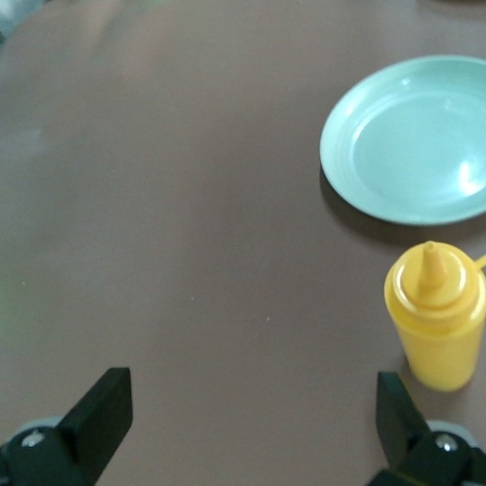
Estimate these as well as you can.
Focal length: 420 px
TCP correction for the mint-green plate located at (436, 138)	right: 0.157 metres and up: 0.117 metres
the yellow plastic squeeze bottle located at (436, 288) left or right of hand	right
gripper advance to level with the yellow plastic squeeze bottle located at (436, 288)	0.021 metres
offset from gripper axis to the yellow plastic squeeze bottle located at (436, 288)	right: 0.076 metres and up: 0.031 metres
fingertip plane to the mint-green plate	0.249 metres
